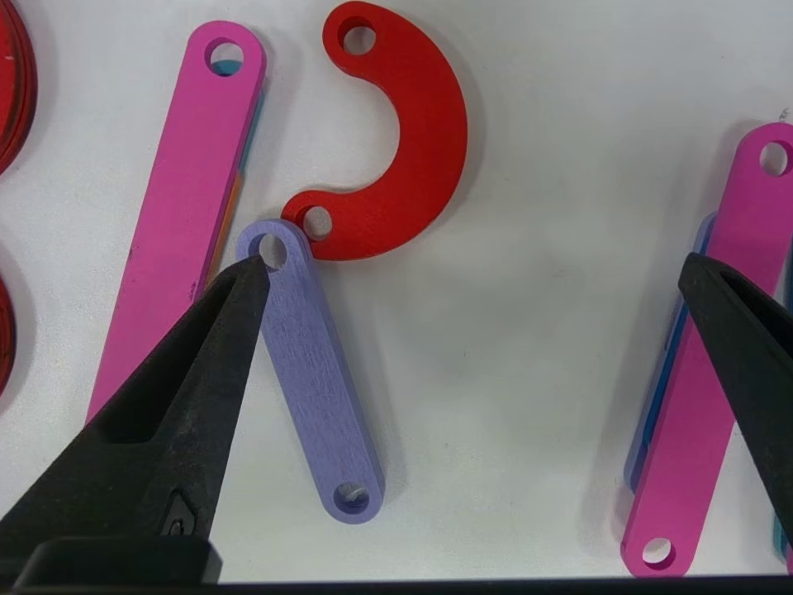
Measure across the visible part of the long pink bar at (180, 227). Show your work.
True size: about 2.1 cm
Edges: (139, 216), (220, 238)
Size in pixels = sqrt((220 - 139)^2 + (238 - 216)^2) = 84 px
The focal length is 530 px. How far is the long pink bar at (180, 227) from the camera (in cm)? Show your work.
Depth = focal length * true size / size in pixels = 530 * 2.1 / 84 = 13.2 cm
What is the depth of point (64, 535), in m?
0.061
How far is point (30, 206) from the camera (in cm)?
14.7
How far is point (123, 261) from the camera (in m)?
0.148
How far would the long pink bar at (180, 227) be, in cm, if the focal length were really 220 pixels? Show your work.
Depth = focal length * true size / size in pixels = 220 * 2.1 / 84 = 5.5 cm
